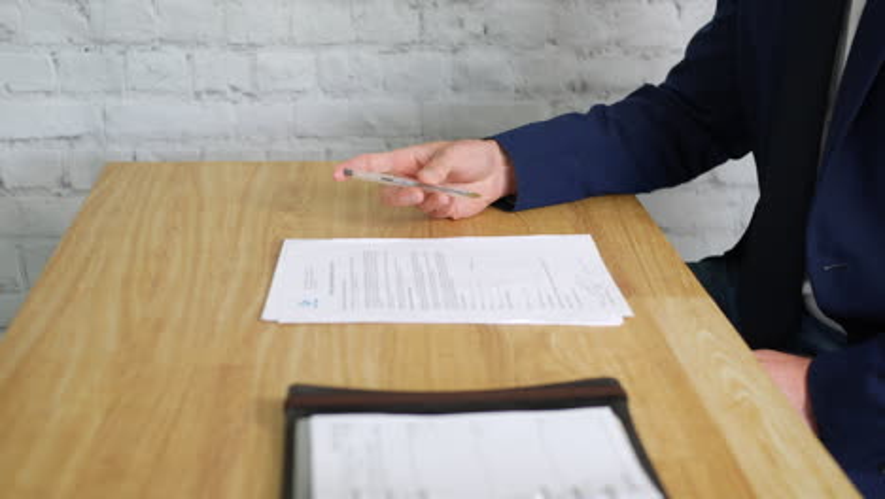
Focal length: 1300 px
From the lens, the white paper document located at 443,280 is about 1.145 meters away.
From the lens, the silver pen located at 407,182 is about 1.232 meters away.
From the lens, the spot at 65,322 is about 1.080 meters away.
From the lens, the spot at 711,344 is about 1.065 meters away.
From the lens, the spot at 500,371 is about 1.024 meters away.
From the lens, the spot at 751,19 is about 1.363 meters away.
